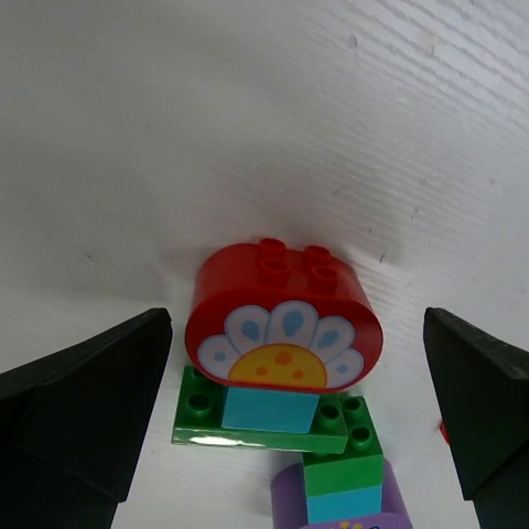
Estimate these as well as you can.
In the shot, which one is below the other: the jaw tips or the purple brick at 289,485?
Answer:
the purple brick at 289,485
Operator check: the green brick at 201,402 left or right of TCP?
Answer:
left
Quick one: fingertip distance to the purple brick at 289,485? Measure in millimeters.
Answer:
98
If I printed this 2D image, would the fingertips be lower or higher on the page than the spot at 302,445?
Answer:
higher
